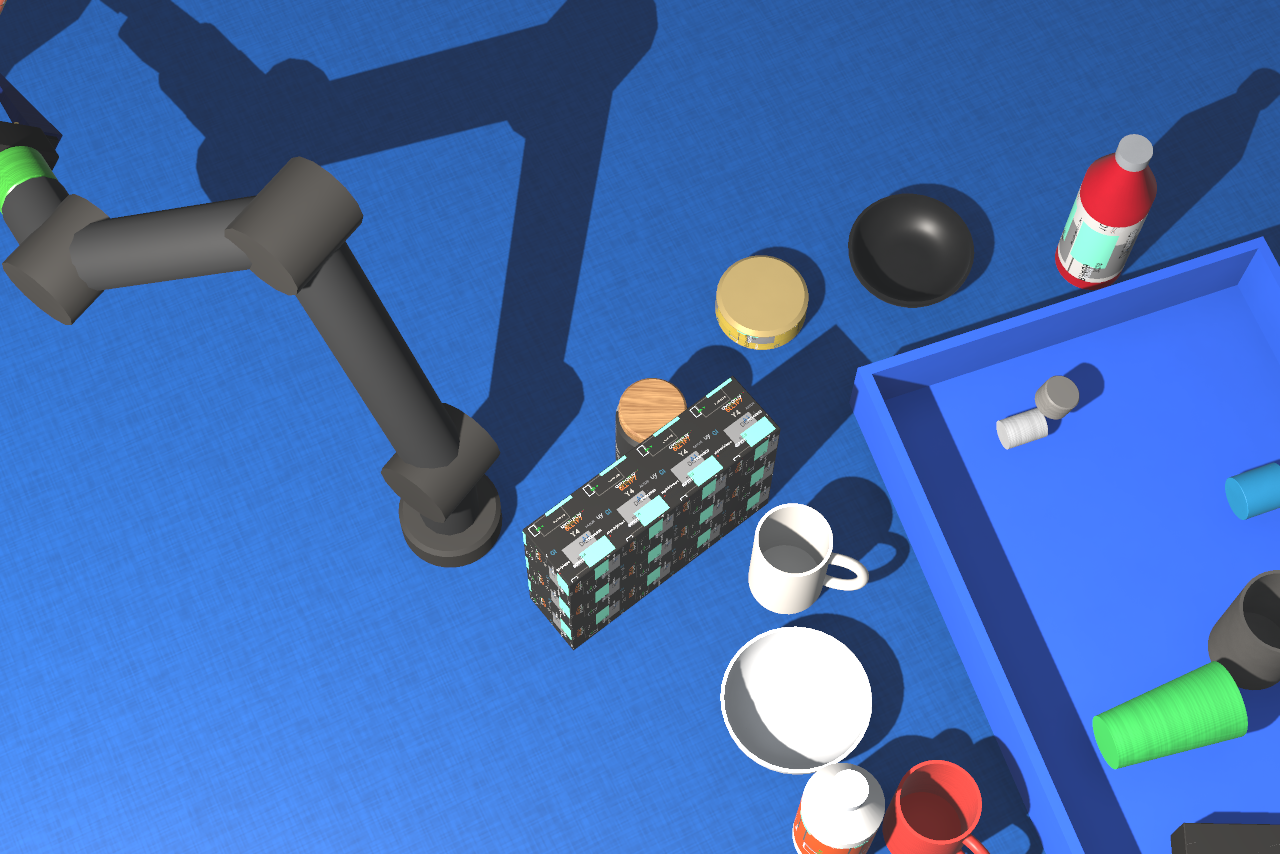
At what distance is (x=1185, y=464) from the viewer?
194.8cm

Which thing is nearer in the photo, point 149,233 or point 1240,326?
point 149,233

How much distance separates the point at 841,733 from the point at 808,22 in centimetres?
73.4

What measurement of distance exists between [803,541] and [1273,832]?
46.1 cm

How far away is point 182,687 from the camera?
1.857 metres

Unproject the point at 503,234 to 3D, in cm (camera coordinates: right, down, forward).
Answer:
(-13.0, -18.3, 204.1)

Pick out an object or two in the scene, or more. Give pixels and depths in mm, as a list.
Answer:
- bottle (838, 811): 1683 mm
- bowl (796, 700): 1854 mm

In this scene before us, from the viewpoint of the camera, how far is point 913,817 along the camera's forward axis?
1.813 m

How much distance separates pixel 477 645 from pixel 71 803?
36.7 cm

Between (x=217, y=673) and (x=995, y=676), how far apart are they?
667 millimetres

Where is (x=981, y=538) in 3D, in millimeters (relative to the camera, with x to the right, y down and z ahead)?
(305, 100, 1917)

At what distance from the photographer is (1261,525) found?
75.78 inches

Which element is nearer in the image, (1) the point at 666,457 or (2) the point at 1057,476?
(1) the point at 666,457

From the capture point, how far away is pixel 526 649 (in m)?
1.874

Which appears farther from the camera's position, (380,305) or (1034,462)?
(1034,462)

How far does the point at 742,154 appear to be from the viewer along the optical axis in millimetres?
2079

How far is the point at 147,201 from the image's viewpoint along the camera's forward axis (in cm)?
205.2

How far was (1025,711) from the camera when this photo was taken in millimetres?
1853
